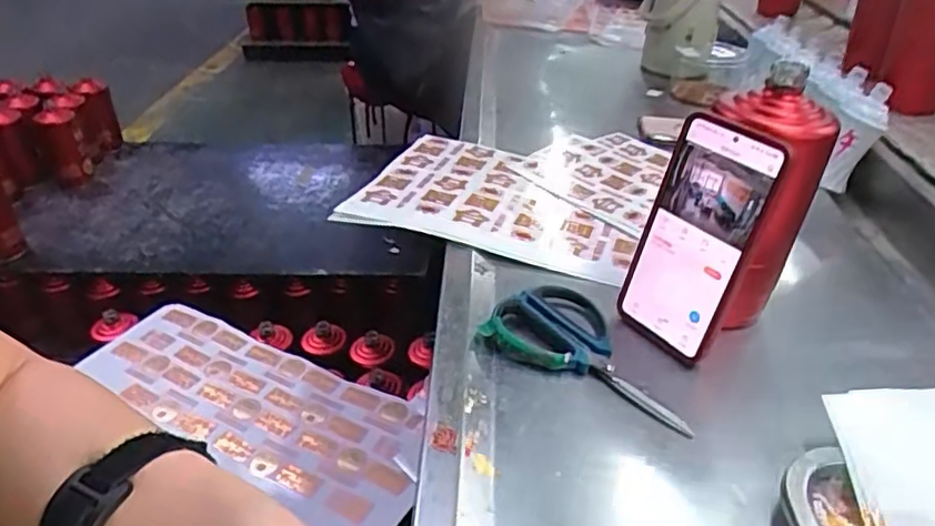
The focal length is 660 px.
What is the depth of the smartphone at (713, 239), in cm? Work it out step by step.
Edge pixels: (747, 127), (656, 345)
Physical span across the line of sight ≈ 16.7 cm
Span in pixels = √((747 − 656)² + (345 − 127)²) = 236 px
Distance from the camera = focal length × physical span ÷ span in pixels = 660 × 16.7 ÷ 236 = 46.7 cm
